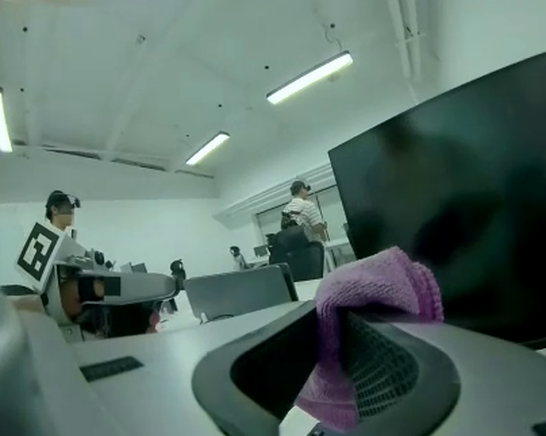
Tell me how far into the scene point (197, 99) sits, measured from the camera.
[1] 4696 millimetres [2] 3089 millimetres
2

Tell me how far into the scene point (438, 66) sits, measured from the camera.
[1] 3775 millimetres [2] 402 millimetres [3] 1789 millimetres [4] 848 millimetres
3

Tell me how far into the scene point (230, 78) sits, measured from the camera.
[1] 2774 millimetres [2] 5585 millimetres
1

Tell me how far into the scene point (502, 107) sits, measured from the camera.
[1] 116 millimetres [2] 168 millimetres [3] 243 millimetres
1

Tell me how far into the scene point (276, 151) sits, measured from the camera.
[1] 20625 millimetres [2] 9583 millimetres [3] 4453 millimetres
3

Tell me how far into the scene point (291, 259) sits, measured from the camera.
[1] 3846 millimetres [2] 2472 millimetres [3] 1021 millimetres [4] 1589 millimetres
4

